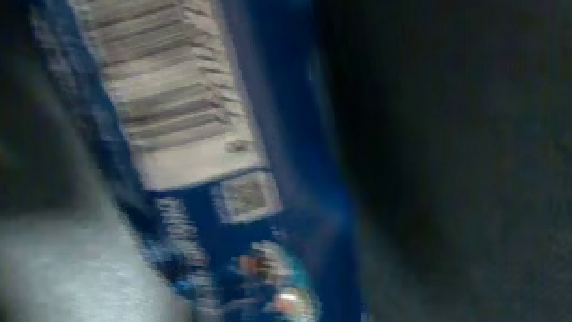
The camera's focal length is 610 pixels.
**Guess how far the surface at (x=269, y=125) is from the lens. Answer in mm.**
82 mm

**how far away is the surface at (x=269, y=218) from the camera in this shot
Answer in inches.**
3.4 in

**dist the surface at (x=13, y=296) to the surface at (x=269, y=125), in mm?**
70 mm

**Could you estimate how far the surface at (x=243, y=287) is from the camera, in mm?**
88 mm

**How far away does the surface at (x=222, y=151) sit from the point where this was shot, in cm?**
8.1 cm

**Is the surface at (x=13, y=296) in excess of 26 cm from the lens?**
no

